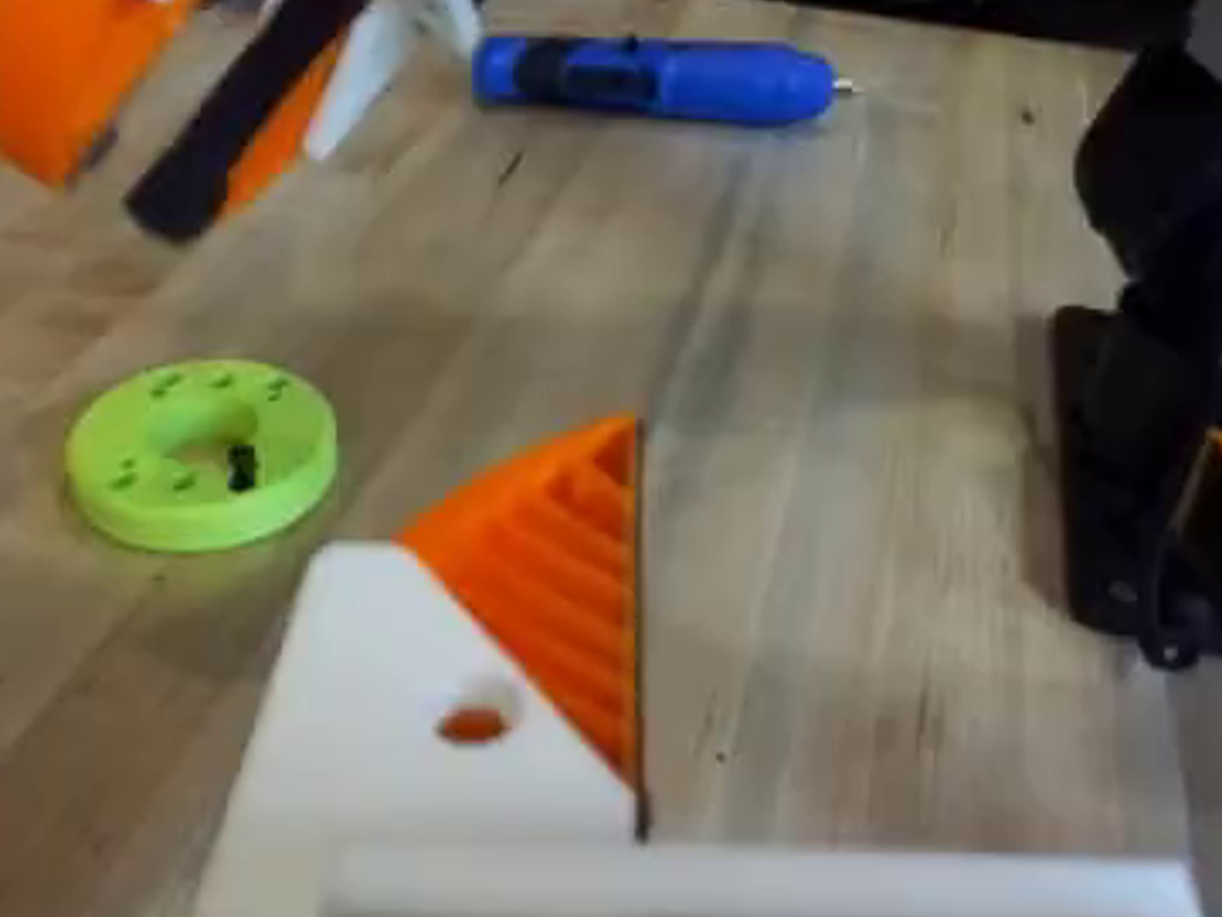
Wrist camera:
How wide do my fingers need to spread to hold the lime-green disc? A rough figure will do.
3in.
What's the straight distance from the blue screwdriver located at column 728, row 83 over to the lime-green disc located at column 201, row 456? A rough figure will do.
15in.
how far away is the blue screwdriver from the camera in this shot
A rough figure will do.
27in.
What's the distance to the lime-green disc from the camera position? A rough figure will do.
17in.
